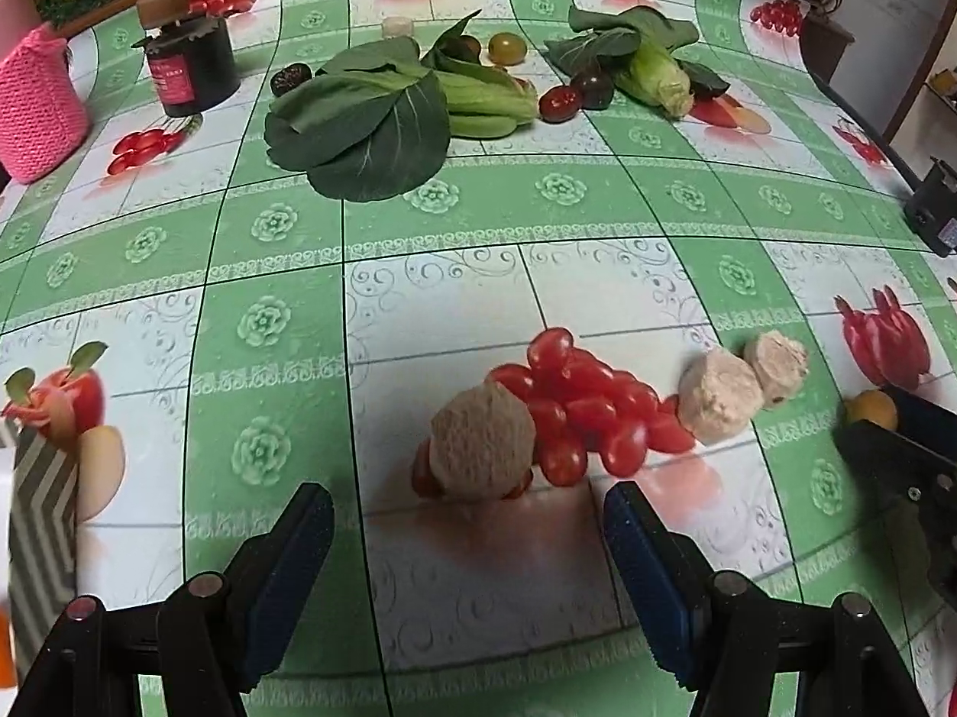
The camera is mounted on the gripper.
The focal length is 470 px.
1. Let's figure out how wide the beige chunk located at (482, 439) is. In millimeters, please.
~26 millimeters
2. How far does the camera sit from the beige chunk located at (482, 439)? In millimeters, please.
~120 millimeters
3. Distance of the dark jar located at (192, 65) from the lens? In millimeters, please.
~207 millimeters
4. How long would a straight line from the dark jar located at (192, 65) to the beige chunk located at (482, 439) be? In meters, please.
~0.28 meters
